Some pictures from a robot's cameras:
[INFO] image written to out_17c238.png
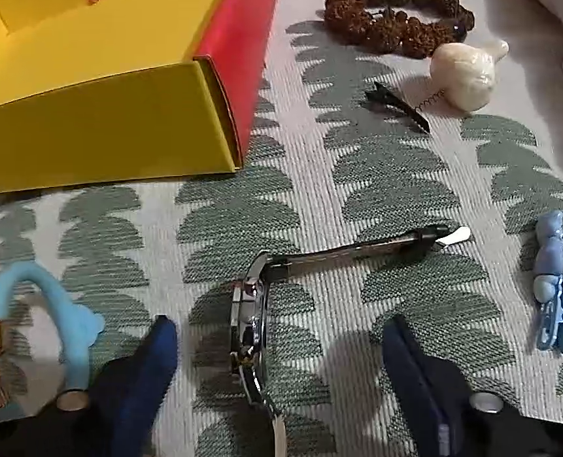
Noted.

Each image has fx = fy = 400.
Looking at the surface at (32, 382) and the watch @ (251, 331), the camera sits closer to the watch @ (251, 331).
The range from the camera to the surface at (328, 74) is 19.5 centimeters.
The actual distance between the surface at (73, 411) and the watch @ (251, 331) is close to 5.9 centimeters.
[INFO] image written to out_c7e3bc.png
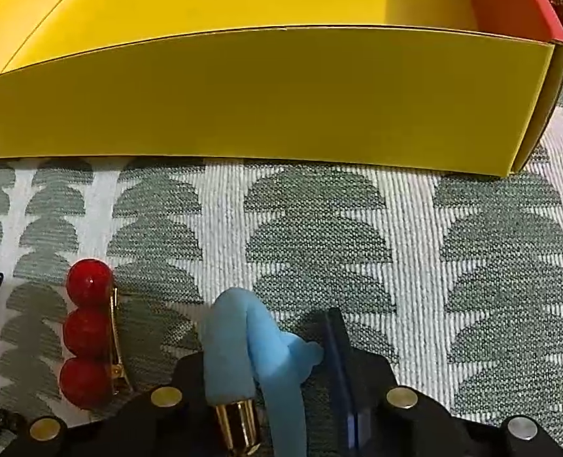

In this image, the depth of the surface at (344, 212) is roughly 12.8 centimeters.
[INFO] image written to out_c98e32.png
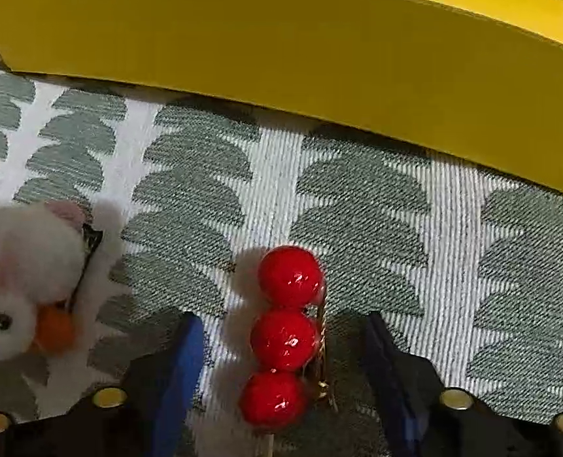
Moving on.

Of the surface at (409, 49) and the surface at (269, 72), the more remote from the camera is the surface at (269, 72).
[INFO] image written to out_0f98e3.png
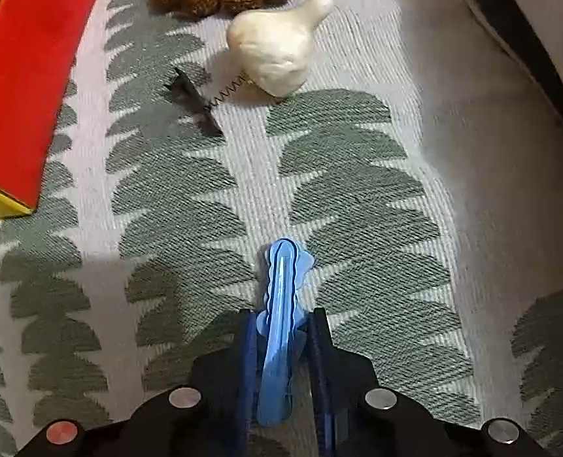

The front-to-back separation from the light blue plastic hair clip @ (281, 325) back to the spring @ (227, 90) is 3.3 centimeters.
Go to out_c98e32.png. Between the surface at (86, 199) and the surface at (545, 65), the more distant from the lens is the surface at (86, 199).
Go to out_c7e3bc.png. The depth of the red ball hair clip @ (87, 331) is 12.4 centimeters.
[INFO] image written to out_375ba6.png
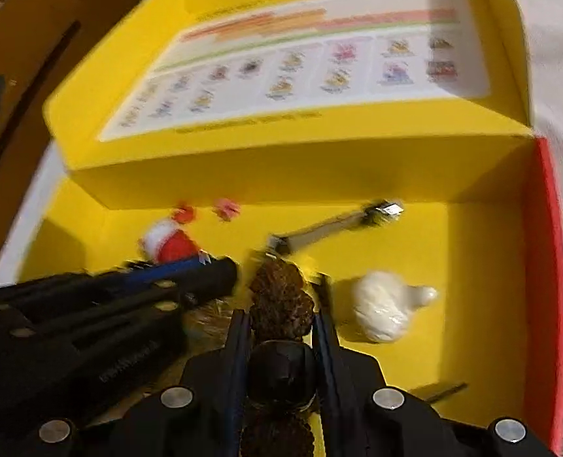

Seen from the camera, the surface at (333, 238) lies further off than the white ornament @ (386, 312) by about 6.4 centimeters.
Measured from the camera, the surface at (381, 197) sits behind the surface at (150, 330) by 11.2 centimeters.
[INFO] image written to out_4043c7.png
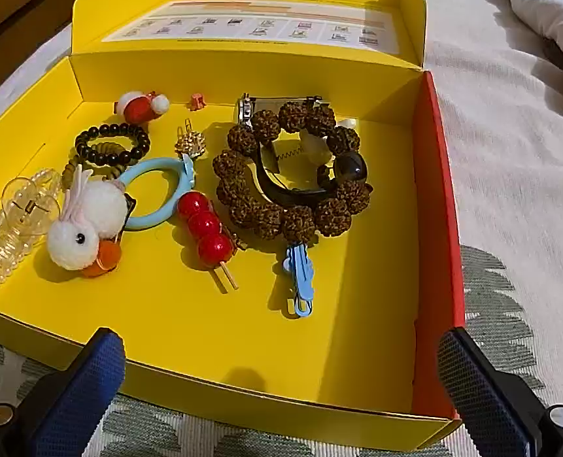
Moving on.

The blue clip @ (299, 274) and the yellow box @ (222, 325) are 4.6 centimeters apart.
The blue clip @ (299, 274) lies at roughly 20.3 centimeters from the camera.
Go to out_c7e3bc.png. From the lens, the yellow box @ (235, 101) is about 11.6 centimeters away.
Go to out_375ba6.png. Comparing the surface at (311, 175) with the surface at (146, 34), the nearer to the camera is the surface at (311, 175).
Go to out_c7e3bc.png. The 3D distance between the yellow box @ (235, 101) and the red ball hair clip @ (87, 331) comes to 9.1 centimeters.
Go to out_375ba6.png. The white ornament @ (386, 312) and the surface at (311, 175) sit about 9.3 centimeters from each other.
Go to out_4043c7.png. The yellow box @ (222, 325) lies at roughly 19.8 centimeters from the camera.
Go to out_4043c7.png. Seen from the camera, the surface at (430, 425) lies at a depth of 12.1 centimeters.
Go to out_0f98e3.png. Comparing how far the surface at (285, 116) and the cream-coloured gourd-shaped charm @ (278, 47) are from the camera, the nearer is the cream-coloured gourd-shaped charm @ (278, 47).
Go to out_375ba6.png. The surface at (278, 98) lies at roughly 23.5 centimeters from the camera.
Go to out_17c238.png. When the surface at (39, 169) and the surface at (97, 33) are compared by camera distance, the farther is the surface at (97, 33).
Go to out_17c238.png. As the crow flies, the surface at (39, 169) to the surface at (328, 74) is 15.0 centimeters.
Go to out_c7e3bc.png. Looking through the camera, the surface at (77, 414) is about 13.1 centimeters away.
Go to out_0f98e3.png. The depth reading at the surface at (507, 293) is 12.4 centimeters.
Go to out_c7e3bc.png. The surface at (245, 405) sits 7.1 centimeters from the camera.
